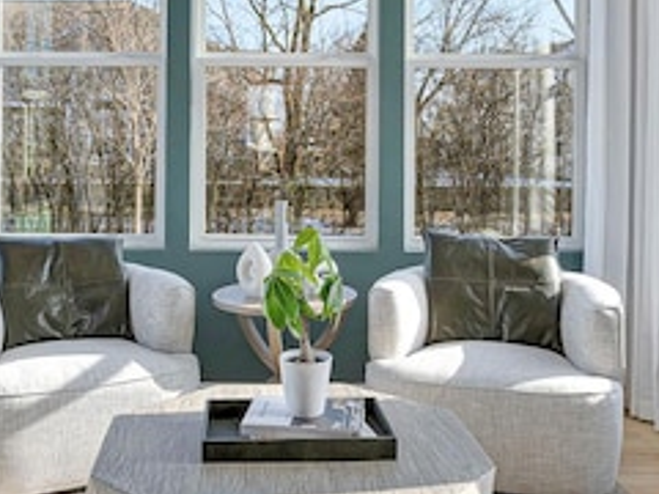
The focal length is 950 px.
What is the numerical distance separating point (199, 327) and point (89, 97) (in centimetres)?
120

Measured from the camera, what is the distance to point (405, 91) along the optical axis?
14.4 feet

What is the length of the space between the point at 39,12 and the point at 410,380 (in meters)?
2.50

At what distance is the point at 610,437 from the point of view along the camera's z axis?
125 inches

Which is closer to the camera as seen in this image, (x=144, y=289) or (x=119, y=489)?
(x=119, y=489)

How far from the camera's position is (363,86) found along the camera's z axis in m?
4.41

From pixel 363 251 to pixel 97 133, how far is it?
4.49 feet

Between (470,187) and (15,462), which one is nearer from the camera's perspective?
(15,462)

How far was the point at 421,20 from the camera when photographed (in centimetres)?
440

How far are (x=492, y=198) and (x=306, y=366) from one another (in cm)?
240

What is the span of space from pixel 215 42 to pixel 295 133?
0.57 m

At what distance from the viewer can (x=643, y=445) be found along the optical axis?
155 inches

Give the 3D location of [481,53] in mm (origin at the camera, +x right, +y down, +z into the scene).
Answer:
(709, -915, 4445)

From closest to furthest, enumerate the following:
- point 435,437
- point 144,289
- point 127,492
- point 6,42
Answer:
1. point 127,492
2. point 435,437
3. point 144,289
4. point 6,42

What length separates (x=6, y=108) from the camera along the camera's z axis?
437cm

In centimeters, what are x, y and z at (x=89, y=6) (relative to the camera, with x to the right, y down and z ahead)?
(-114, -114, 433)

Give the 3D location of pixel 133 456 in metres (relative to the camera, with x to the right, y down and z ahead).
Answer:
(-0.44, 0.47, 2.15)

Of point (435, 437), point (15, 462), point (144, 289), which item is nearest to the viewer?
point (435, 437)

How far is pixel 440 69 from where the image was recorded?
174 inches

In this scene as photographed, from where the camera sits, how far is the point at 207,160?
441cm

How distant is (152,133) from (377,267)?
122 centimetres

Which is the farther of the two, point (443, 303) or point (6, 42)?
point (6, 42)

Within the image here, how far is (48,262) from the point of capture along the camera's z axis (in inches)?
140
